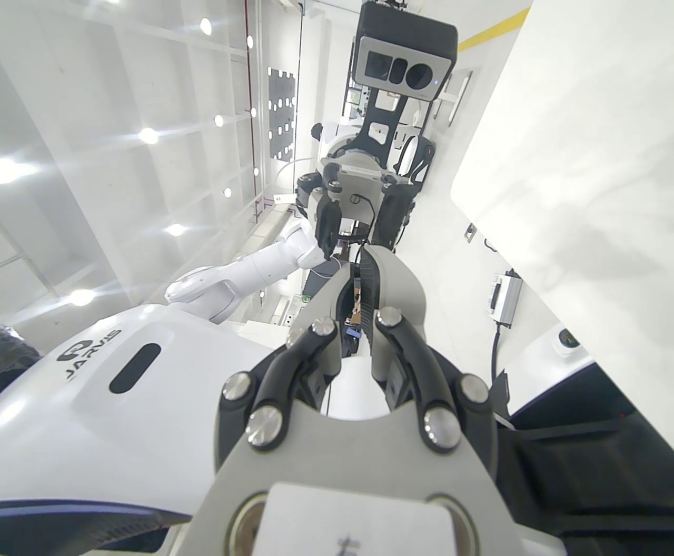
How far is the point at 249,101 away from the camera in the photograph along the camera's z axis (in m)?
6.332

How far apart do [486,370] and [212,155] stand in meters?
6.550

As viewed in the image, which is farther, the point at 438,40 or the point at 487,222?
the point at 487,222

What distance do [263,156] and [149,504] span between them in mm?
8015

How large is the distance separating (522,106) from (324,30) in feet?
25.012

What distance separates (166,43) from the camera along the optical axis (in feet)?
13.517

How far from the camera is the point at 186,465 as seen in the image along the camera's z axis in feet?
0.922

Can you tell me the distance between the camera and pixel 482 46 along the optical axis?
2.128 m

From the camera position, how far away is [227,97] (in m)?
5.563

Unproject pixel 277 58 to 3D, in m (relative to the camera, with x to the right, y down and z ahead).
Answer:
(-2.161, -5.445, 6.328)

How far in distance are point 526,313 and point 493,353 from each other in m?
0.304

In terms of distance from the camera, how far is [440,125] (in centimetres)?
281.3

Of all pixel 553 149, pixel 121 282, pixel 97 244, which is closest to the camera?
pixel 553 149

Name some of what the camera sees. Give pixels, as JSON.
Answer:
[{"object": "zip tie", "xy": [374, 211]}]

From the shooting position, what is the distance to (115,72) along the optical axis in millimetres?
3537

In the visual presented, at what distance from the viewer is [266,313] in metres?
6.431

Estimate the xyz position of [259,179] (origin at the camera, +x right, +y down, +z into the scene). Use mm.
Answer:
(-3014, -2495, 7224)

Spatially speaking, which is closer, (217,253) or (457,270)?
(457,270)
